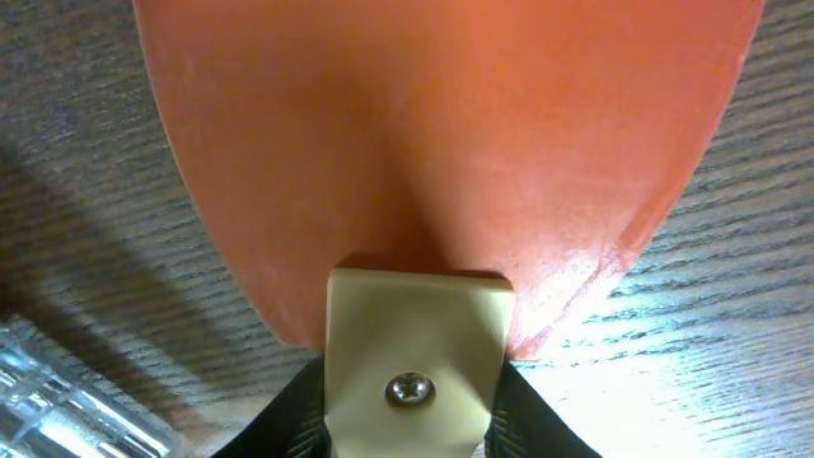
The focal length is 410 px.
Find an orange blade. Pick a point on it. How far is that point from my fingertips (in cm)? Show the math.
Where the fingertips would meet: at (402, 379), depth ≈ 9.5 cm
Orange blade: at (445, 153), depth ≈ 8.4 cm
Forward = object depth - fingertip depth = 8.4 - 9.5 = -1.1 cm
Right of the fingertips ≈ 0.9 cm
Down from the fingertips ≈ -5.0 cm
Distance = √(forward² + right² + down²) = √((-1.1)² + 0.9² + (-5.0)²) = 5.2 cm
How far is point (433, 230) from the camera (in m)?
0.09
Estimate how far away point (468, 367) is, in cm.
8.0
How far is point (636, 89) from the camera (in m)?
0.08
